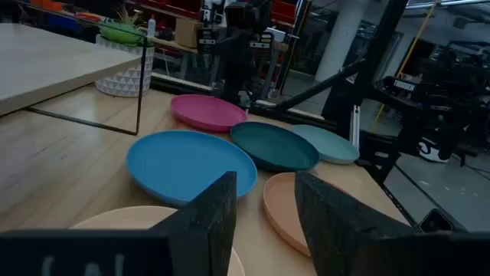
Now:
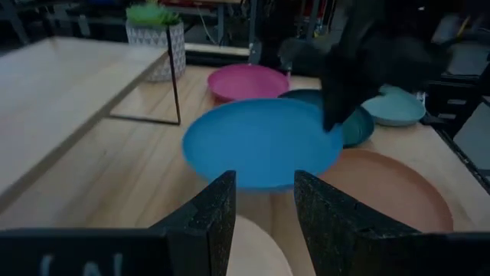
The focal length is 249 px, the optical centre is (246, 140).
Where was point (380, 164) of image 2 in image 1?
hidden
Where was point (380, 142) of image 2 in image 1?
[323, 173]
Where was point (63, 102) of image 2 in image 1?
[29, 67]
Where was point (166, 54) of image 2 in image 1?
[139, 60]
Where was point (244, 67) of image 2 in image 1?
[207, 97]
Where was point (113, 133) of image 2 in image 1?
[61, 130]
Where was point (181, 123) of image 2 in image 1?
[138, 134]
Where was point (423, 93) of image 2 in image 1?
[357, 142]
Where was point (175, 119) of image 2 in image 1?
[133, 130]
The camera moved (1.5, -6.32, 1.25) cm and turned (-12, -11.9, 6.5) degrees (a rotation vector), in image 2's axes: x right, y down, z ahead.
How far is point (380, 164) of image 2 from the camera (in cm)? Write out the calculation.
Match in image 1: hidden, so can't triangulate
Depth by eye: about 40.7 cm
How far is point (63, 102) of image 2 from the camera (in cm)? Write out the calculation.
Match in image 1: (29, 67)
Lens distortion: small
Corrected for the turn = (29, 67) rotated by (12, 11.9, -6.5) degrees = (87, 43)
Parallax in y = 43 - 102 = -59 px
Pixels from centre = 43 - 140 = -97 px
Depth = (focal length * move down - pixels from centre * move ahead) / parallax = (249 * (-6.32) - (-97) * 1.25) / (-59) = (-1573.68 - (-121.25)) / (-59) = -1452.43 / (-59) = 24.6 cm
